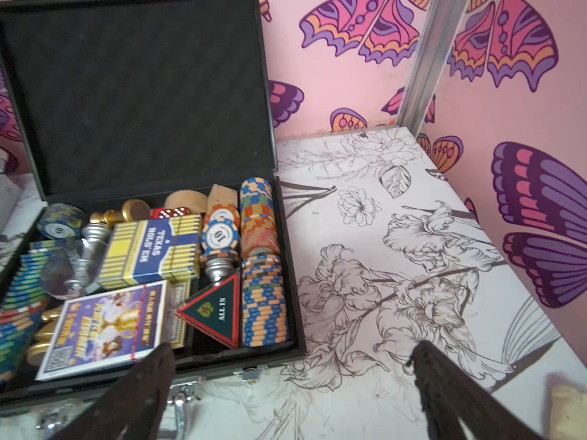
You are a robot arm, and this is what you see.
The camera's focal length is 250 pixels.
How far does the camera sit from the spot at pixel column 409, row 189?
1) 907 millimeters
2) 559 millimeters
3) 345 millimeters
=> 3)
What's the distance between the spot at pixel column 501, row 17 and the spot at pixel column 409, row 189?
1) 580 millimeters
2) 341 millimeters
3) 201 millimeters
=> 3)
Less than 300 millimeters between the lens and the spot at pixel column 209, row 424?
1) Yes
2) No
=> 1)
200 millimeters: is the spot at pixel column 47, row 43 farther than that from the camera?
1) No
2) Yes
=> 2)
